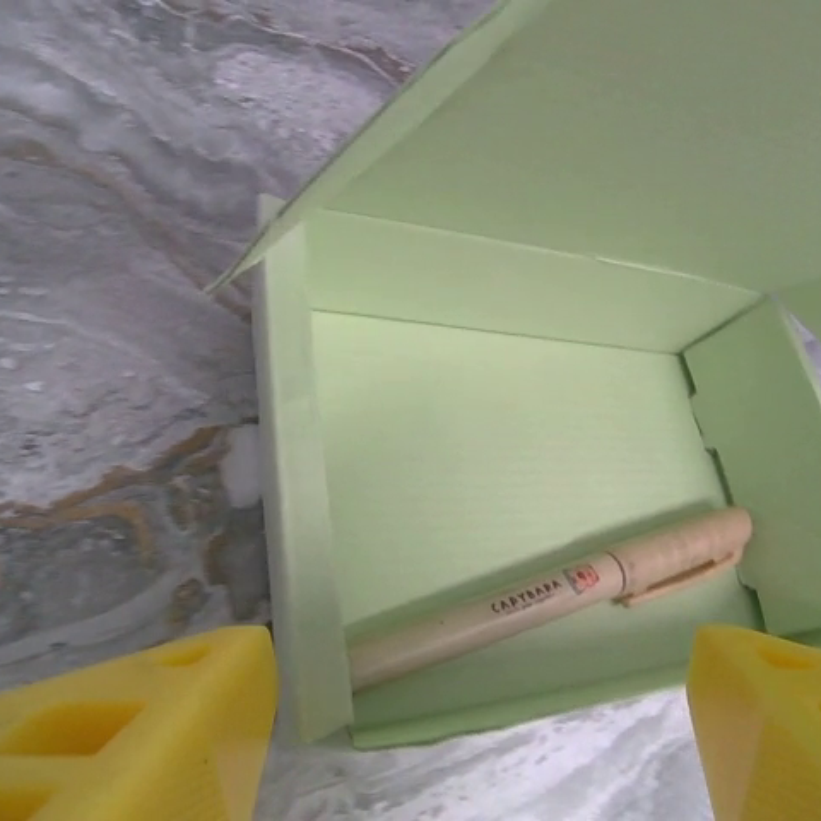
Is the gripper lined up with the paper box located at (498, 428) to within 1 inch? Yes.
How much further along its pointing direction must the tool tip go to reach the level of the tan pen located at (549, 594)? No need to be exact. ~6 centimetres.
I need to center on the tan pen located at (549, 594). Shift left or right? Right.
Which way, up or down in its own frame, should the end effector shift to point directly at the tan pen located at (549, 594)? Down.
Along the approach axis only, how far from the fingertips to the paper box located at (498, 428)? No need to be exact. ~9 centimetres.
